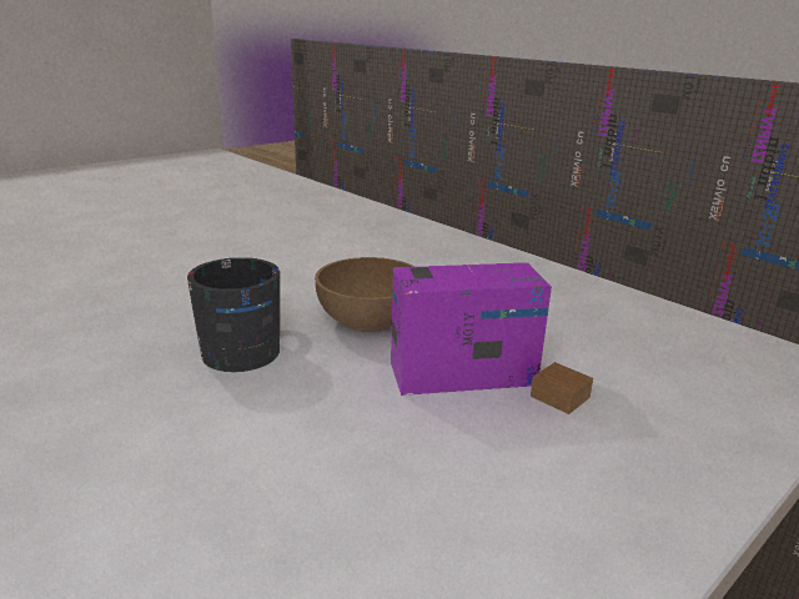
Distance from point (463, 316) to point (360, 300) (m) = 0.114
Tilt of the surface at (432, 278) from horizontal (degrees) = 0
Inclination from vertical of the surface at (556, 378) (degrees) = 89
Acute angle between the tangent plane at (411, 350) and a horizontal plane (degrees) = 90
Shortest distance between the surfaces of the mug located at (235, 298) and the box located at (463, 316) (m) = 0.099
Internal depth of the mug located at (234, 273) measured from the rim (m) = 0.072
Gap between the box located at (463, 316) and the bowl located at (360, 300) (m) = 0.031
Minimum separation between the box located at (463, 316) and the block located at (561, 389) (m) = 0.004
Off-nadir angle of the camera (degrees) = 66
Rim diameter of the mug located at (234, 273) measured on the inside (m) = 0.068
